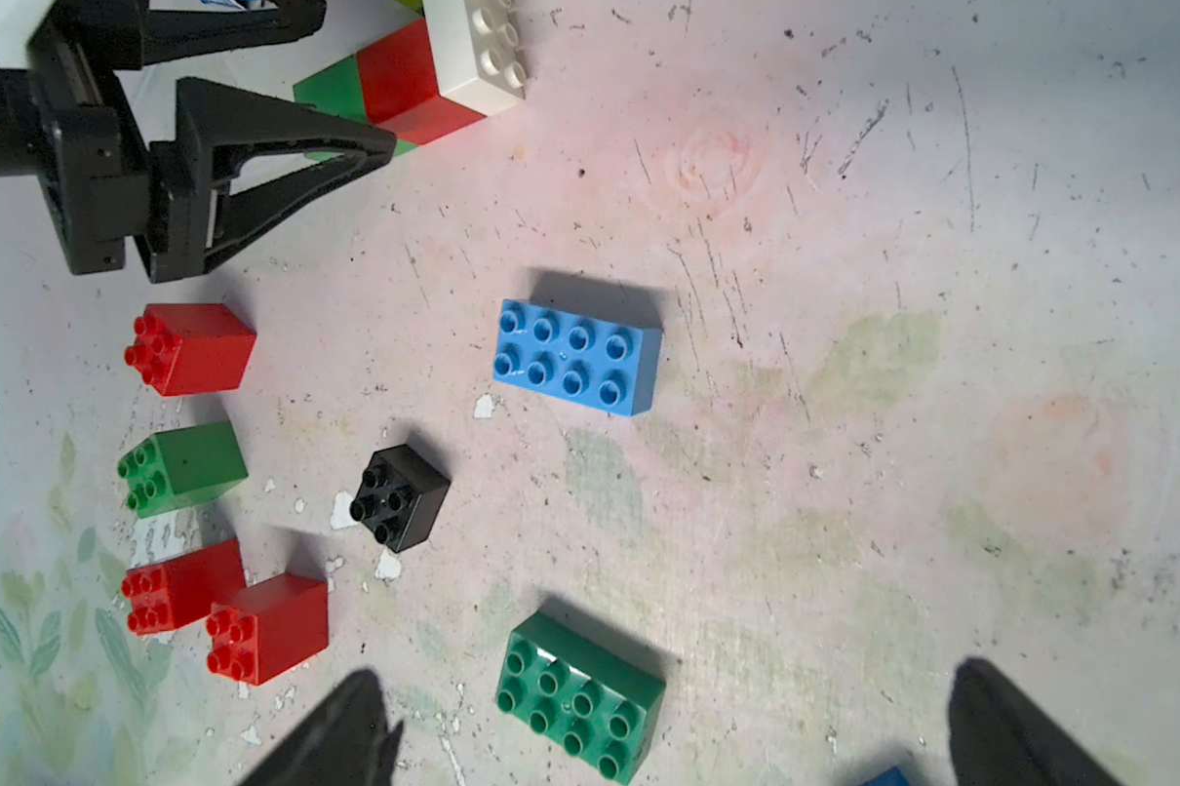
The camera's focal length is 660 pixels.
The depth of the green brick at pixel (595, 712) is 0.26 m.
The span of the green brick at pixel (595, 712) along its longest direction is 0.06 m.
